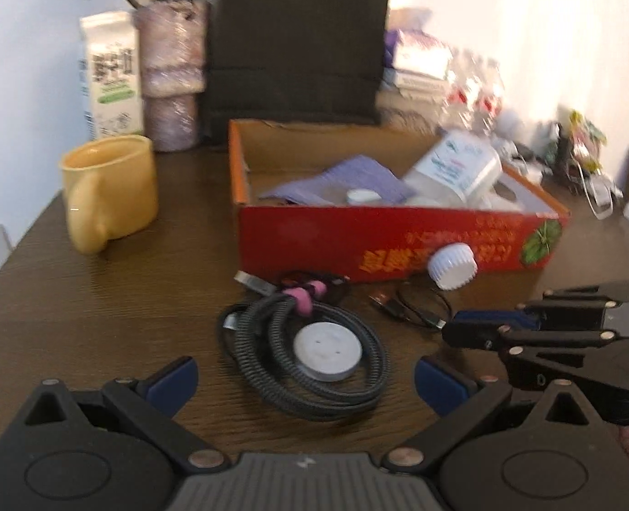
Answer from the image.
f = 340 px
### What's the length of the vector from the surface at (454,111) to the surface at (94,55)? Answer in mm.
631 millimeters

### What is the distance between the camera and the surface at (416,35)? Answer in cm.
42.6 centimeters

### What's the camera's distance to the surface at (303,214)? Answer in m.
0.214 meters

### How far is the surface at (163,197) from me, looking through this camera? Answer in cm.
36.0 centimeters

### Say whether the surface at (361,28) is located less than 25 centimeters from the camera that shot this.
no

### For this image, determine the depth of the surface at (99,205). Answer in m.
0.254 meters

